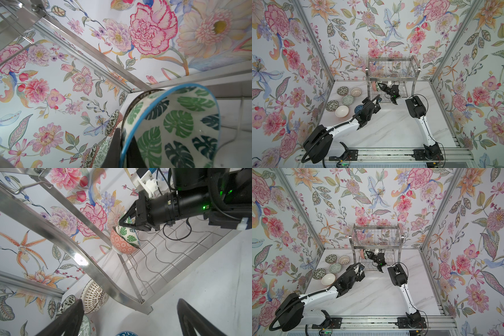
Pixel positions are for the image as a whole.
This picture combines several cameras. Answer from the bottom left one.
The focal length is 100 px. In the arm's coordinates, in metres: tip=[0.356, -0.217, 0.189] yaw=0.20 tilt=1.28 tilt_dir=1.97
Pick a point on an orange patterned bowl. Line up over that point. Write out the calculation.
Orange patterned bowl: at (120, 246)
Spot straight below the gripper: (175, 327)
Error right in the image ≈ -0.082 m
Error up in the image ≈ 0.185 m
Image right, in the arm's axes = (cos(yaw), sin(yaw)) = (cos(0.20), sin(0.20)) = (0.980, 0.199)
Image up, in the arm's axes = (-sin(yaw), cos(yaw)) = (-0.199, 0.980)
Move = error right * image right + error up * image up = -0.082 * (0.980, 0.199) + 0.185 * (-0.199, 0.980) = (-0.117, 0.165) m
Goal = tip + move = (0.356, -0.217) + (-0.117, 0.165) = (0.239, -0.052) m
Length of the move = sqrt((-0.117)^2 + 0.165^2) = 0.202 m
Lined up to begin with (within 0.02 m)? 0.202 >= 0.02, so no
